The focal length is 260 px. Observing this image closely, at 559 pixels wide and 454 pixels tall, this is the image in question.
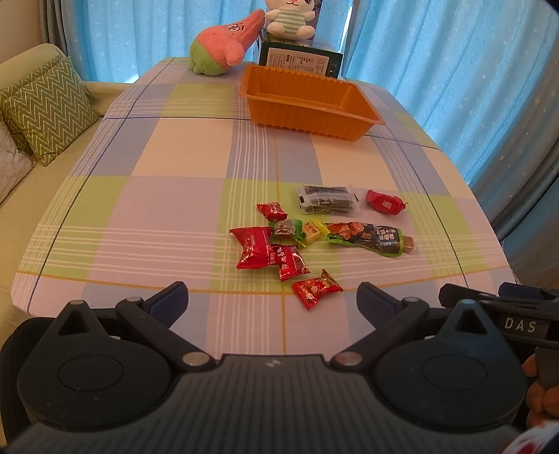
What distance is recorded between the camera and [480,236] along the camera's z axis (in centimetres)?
38.6

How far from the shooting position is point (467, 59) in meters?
0.64

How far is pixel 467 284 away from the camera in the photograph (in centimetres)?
31.2

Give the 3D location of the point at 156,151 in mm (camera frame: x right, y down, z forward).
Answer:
(-190, -113, 385)

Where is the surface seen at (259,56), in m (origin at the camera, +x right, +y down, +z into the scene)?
(-0.033, -0.391, 0.534)

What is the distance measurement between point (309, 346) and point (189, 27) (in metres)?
1.07

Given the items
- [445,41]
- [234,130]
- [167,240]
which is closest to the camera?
[167,240]

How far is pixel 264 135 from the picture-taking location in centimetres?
45.6

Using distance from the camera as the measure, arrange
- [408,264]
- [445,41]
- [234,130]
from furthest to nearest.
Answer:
1. [445,41]
2. [234,130]
3. [408,264]

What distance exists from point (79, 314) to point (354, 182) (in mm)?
408

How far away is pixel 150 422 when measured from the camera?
0.118ft

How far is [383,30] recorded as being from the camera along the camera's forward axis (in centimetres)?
69.5

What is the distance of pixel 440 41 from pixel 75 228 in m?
1.14

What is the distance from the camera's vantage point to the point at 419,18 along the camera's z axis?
1.926ft

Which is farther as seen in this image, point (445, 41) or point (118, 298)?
point (445, 41)

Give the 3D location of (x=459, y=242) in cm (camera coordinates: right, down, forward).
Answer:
(31.9, 3.8, 36.6)

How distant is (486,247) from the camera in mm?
371

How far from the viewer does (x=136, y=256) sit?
0.27 metres

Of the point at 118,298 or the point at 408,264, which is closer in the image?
the point at 118,298

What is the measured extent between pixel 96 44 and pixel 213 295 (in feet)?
4.54

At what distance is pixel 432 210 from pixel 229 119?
413 mm

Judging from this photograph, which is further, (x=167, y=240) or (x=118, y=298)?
(x=167, y=240)

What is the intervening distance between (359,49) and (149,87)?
0.74 m
